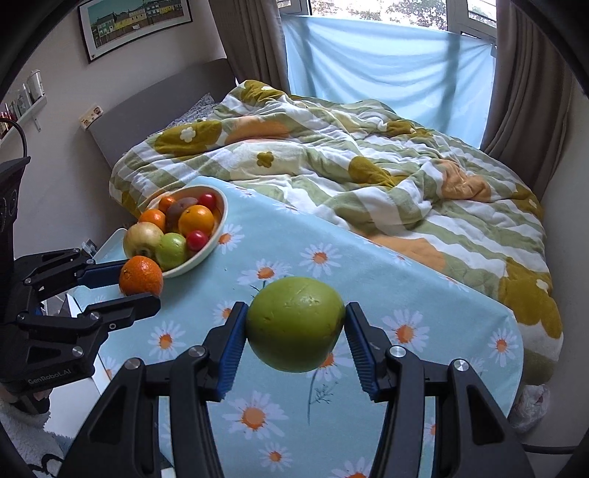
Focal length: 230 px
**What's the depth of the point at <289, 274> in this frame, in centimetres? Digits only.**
29.4

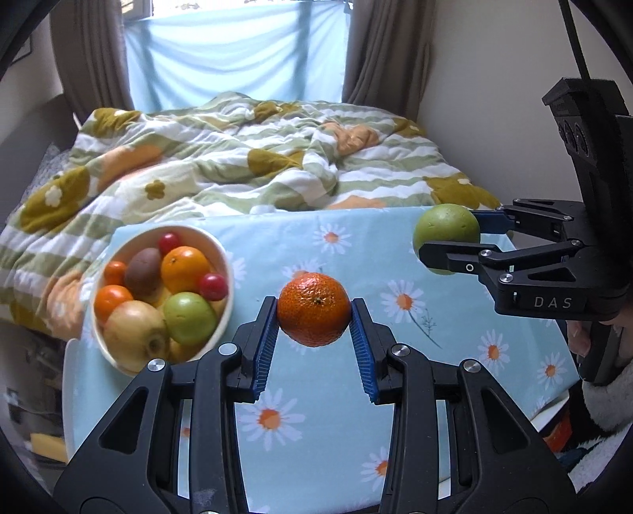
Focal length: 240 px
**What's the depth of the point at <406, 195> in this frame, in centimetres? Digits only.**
63.3

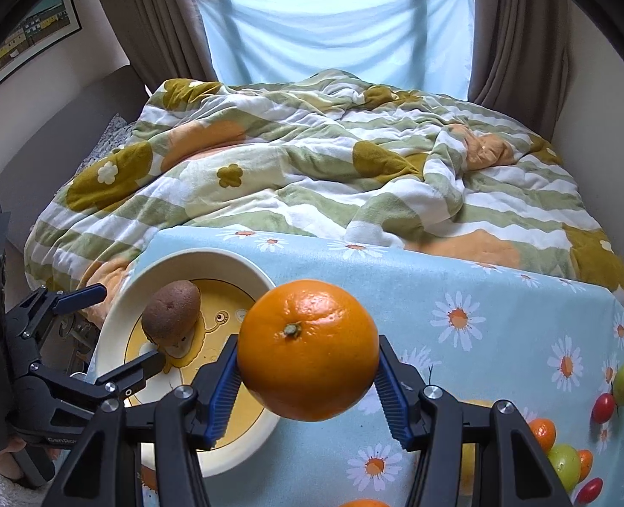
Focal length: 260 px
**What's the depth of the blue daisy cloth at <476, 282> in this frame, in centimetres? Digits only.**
21.7

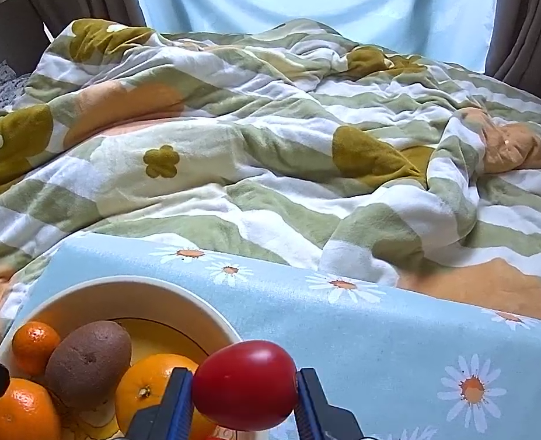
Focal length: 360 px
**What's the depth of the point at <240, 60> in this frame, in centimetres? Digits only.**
76.8

